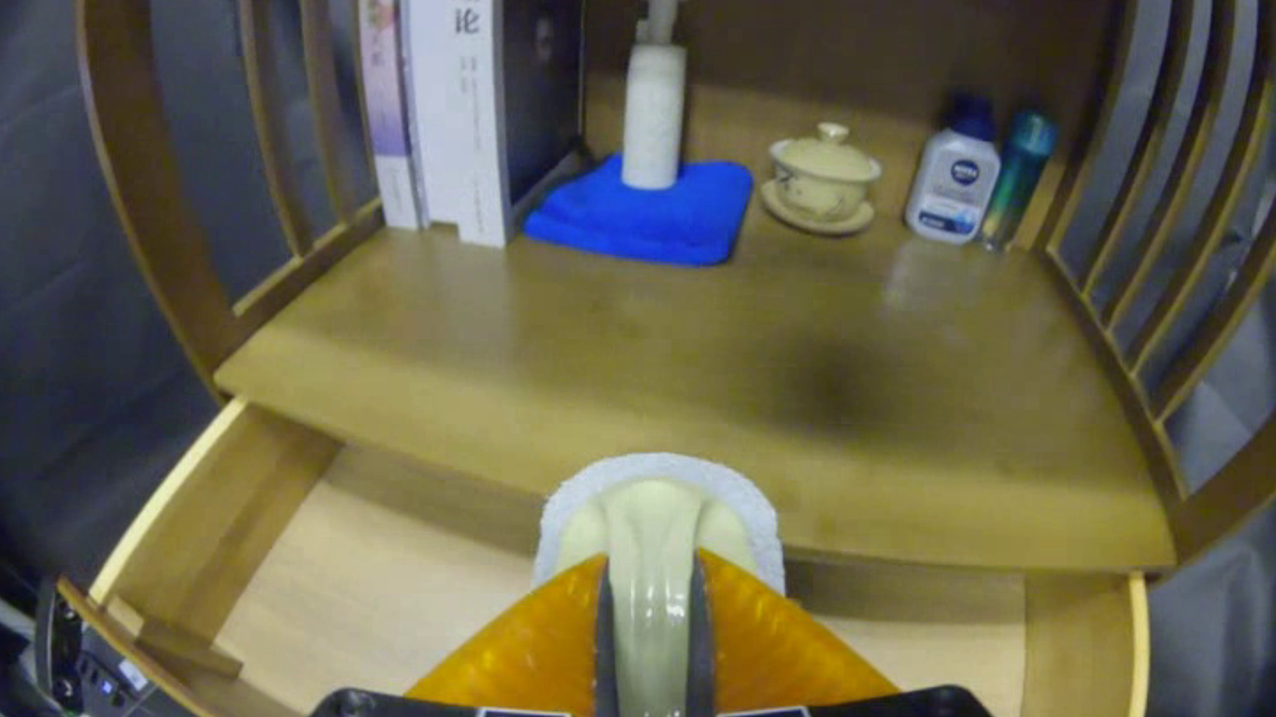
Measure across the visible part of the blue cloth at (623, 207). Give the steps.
Physical span ≈ 13.7 cm
Edge pixels: (543, 201), (742, 216)
Span in the image = √((742 - 543)² + (216 - 201)²) = 200 px
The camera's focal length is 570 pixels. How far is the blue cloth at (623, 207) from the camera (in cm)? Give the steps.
Depth = focal length × physical span / span in the image = 570 × 13.7 / 200 = 39.0 cm
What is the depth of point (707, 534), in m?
0.136
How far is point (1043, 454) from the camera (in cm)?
23.3
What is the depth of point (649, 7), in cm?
35.3
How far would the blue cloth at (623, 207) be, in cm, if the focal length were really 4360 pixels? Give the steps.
Depth = focal length × physical span / span in the image = 4360 × 13.7 / 200 = 298.7 cm
